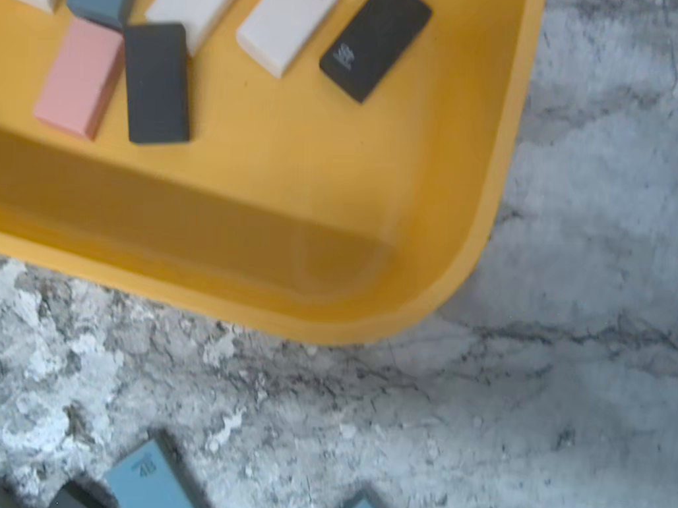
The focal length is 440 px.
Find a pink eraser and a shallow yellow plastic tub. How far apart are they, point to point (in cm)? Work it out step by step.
Pink eraser: at (82, 78), depth ≈ 19.3 cm
Shallow yellow plastic tub: at (306, 226), depth ≈ 19.8 cm
Gap across the image ≈ 11.4 cm
Depth gap = 19.8 − 19.3 = 0.5 cm
Total distance = √(gap across the image² + depth gap²) = √(11.4² + 0.5²) = 11.4 cm
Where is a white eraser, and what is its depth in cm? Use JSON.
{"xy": [275, 31], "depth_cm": 19.3}
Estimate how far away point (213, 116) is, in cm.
20.3
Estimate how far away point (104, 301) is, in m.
0.197
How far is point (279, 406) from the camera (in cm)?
19.2
